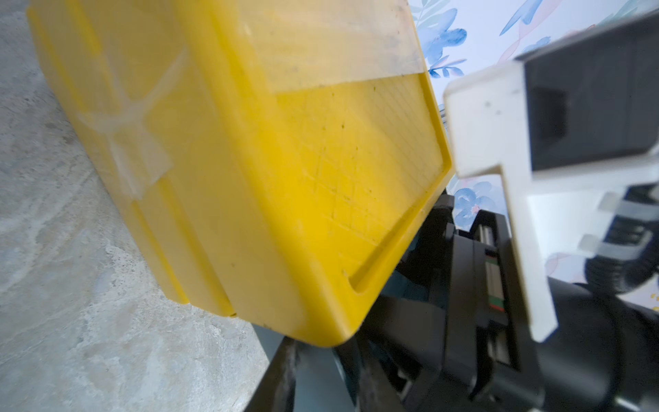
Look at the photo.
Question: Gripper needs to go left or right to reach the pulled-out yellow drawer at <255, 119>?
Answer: I'm going with left.

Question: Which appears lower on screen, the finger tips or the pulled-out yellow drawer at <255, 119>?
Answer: The finger tips are lower in the camera image.

